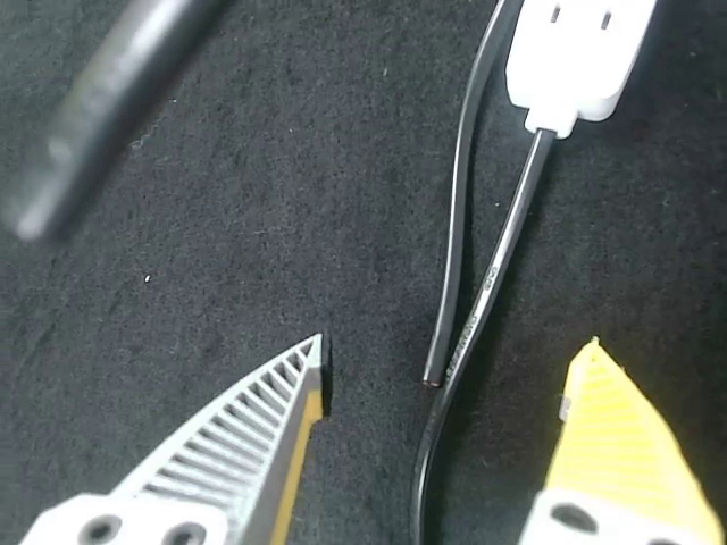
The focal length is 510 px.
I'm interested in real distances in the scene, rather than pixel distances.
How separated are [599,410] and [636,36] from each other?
0.09 meters

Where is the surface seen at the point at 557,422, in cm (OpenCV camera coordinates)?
(4.8, 3.7, 12.8)

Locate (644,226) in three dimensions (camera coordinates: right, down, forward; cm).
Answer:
(7.0, -1.2, 12.8)

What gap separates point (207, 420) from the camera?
96mm

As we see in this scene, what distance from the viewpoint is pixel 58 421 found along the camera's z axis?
0.17m

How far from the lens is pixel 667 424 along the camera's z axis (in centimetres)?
12.1

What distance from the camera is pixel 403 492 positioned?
0.448 ft

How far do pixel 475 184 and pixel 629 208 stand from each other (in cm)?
3.9

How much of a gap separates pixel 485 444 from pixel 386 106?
100 millimetres

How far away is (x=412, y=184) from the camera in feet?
0.49

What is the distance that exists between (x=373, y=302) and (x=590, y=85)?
0.08 m

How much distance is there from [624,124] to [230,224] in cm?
11.7

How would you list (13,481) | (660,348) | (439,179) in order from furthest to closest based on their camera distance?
(13,481), (439,179), (660,348)

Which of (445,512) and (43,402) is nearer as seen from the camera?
(445,512)

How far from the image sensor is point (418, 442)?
0.450 ft

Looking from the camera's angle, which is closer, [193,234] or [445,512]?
[445,512]

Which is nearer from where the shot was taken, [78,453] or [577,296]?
[577,296]

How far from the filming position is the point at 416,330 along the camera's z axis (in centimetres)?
14.2

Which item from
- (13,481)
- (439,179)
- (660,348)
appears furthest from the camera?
(13,481)

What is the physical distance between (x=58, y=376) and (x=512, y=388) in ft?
0.49

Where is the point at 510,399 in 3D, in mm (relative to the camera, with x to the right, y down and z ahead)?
(38, 32, 132)

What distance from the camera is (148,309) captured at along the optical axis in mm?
170

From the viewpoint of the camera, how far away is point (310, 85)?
0.16m
